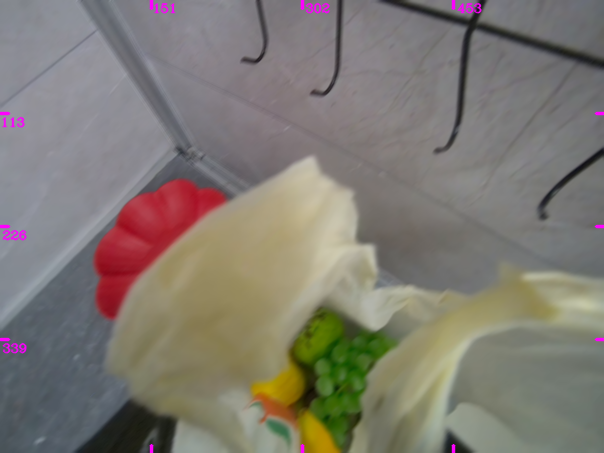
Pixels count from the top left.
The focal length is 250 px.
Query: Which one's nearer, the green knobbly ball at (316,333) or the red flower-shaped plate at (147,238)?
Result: the green knobbly ball
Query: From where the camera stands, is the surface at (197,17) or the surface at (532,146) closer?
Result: the surface at (532,146)
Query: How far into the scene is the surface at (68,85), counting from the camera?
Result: about 14.3 inches
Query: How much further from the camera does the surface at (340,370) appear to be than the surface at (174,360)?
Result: about 7.9 inches
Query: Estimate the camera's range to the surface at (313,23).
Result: about 7.8 inches
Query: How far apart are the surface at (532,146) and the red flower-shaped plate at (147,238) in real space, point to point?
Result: about 20.7 inches
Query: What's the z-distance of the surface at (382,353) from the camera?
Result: about 11.9 inches
